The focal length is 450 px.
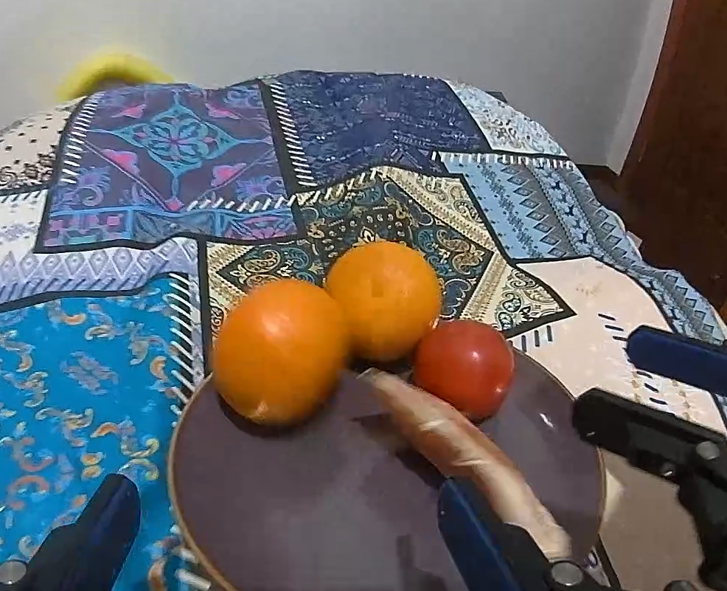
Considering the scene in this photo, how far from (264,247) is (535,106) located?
162.8 centimetres

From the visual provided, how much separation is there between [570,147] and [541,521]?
2.027 meters

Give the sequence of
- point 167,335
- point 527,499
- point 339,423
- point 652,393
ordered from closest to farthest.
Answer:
point 527,499 < point 339,423 < point 167,335 < point 652,393

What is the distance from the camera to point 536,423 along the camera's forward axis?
0.684 ft

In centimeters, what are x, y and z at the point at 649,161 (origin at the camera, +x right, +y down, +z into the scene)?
(133.6, -65.6, 173.0)

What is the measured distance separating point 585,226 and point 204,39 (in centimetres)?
100.8

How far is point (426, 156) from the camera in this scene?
0.407m

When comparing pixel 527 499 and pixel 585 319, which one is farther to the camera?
pixel 585 319

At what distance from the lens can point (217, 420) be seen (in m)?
0.192

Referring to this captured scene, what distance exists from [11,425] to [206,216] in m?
0.208

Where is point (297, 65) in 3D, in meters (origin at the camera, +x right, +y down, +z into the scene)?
(-0.156, -0.640, 1.131)

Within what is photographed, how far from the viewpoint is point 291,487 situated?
0.173 meters

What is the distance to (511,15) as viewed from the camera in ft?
4.129

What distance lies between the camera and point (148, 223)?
0.986 ft

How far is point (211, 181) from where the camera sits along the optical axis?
35.8cm

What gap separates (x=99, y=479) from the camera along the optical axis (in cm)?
15.4

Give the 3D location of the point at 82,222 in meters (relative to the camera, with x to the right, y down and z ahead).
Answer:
(-0.198, -0.059, 0.279)

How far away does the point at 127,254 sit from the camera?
0.913ft

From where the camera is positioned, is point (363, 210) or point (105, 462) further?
point (363, 210)

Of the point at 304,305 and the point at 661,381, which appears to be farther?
the point at 661,381

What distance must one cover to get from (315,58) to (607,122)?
1428mm

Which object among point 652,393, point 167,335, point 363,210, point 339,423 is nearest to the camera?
point 339,423

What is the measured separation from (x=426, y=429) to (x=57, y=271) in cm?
24.9
